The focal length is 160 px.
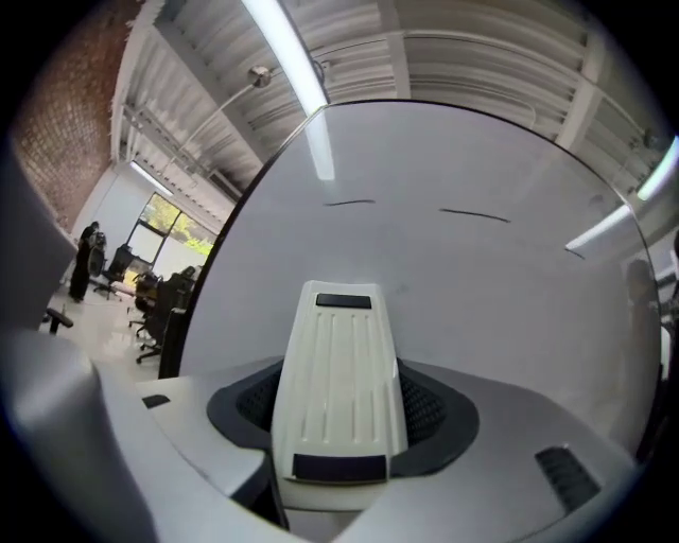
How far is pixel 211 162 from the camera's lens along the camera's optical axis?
194.9 centimetres

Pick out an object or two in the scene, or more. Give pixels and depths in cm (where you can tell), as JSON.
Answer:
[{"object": "eraser", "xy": [340, 382], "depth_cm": 6.6}, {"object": "board", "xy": [499, 308]}]

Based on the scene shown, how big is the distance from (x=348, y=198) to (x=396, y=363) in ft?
0.510

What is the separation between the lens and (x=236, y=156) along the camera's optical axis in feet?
6.031

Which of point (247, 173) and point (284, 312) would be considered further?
point (247, 173)

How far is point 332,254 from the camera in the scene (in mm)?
143

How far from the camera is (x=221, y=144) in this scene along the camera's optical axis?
162.6cm

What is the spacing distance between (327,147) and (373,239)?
0.192 meters

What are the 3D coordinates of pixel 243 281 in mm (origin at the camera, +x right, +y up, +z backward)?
(-105, -11, -158)

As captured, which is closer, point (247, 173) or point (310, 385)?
point (310, 385)

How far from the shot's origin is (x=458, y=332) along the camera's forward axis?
0.097 meters

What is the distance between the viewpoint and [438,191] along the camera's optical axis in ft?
0.464

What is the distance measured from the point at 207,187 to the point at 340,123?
3062mm

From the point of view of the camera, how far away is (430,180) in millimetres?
149

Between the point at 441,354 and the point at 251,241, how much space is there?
21.8cm

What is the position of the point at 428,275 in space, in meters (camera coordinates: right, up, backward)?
(0.068, -0.003, -0.117)

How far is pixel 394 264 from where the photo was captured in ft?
0.414

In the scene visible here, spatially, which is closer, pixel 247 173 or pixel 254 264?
pixel 254 264
